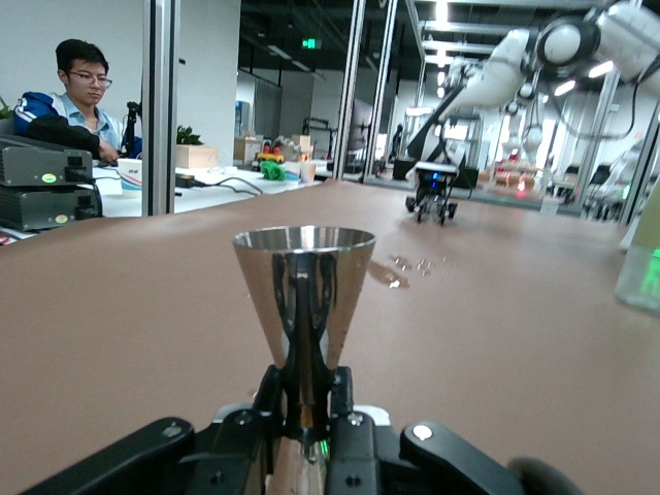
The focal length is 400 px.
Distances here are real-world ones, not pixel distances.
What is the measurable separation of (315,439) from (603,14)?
111.5 cm

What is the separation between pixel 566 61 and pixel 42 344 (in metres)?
1.07

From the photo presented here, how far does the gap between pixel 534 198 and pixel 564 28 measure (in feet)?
4.94

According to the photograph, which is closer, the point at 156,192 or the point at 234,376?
the point at 234,376

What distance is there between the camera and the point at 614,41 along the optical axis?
0.87m

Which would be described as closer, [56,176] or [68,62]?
[56,176]

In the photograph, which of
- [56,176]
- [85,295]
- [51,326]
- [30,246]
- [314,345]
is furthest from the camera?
[56,176]

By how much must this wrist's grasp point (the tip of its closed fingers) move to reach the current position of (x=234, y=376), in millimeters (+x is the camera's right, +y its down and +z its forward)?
(-62, 29, 126)

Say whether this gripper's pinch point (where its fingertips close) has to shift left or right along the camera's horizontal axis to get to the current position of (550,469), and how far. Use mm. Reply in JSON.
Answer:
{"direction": "right", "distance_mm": 85}

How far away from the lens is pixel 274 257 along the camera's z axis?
0.11 meters

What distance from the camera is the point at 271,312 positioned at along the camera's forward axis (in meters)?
0.12

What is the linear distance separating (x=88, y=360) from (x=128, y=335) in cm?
4.2

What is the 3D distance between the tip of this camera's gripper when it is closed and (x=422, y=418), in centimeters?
13.8

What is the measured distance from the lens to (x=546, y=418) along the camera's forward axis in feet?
0.94

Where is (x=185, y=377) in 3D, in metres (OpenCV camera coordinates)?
(-0.105, 0.089, 0.282)

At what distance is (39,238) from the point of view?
52.0 cm

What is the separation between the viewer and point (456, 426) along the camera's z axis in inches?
10.50

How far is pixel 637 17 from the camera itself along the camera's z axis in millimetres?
846

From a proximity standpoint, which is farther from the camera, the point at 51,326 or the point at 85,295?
the point at 85,295

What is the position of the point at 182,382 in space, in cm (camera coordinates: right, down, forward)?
(-10.5, 9.1, 27.7)

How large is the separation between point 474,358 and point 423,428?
27.4 centimetres

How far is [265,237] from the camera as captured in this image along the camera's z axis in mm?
141

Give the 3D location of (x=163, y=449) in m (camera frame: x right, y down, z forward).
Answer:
(-0.044, 0.051, 0.103)

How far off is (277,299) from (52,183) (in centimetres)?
65.3

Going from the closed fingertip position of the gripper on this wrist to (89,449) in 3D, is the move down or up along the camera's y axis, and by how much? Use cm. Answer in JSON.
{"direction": "down", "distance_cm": 4.3}

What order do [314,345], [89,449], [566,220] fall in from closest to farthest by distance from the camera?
[314,345] → [89,449] → [566,220]

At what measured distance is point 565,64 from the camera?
893 millimetres
